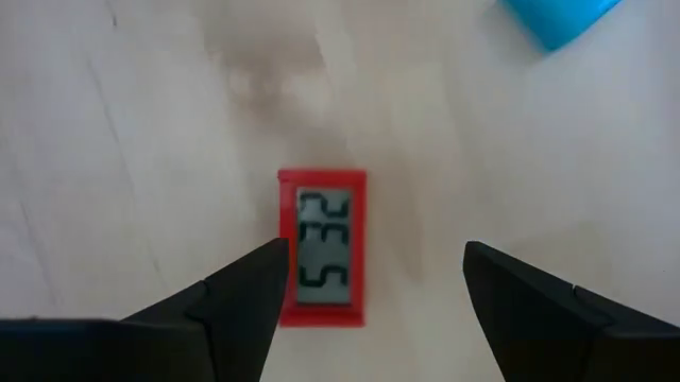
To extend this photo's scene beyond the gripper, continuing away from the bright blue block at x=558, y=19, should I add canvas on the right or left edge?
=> Left.
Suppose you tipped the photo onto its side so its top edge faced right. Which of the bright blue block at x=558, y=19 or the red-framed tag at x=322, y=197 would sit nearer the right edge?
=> The bright blue block.
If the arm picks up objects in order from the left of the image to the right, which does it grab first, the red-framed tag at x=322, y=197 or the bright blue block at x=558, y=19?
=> The red-framed tag.
